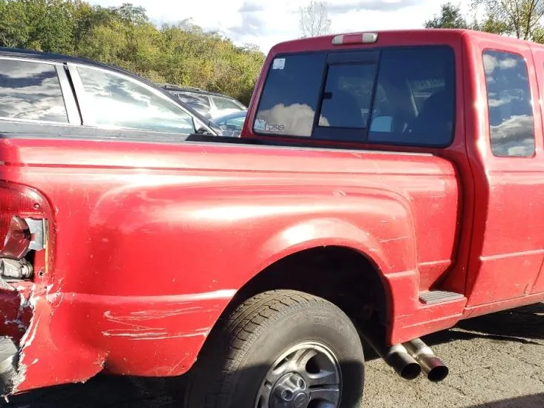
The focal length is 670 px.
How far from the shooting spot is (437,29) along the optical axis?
3.71m

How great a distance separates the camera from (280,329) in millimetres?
2642

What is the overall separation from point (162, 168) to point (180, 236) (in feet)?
0.80

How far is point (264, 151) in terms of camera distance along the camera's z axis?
109 inches

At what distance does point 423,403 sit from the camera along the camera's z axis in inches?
151

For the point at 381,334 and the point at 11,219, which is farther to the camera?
the point at 381,334

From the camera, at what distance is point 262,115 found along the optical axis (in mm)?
4687

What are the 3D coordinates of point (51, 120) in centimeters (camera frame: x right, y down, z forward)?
(-177, -67, 550)

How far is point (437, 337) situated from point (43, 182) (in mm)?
3562

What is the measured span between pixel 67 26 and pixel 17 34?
15.1 ft

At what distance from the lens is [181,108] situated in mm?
6113

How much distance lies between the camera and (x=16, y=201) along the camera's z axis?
7.02 feet

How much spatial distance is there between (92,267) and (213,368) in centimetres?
63

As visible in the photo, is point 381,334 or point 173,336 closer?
point 173,336

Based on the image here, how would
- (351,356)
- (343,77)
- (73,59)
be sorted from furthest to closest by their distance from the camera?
(73,59) > (343,77) > (351,356)

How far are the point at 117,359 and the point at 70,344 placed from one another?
0.18 meters

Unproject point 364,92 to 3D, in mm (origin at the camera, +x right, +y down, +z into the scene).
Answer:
(552, -663, 4018)

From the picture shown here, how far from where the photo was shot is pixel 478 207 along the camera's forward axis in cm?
342

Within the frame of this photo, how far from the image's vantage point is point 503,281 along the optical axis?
12.0 ft

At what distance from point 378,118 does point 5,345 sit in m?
2.47

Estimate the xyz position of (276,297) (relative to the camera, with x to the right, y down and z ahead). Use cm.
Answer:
(2, 39, 276)

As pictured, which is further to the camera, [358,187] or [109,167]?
[358,187]

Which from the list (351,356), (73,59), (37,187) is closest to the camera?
(37,187)
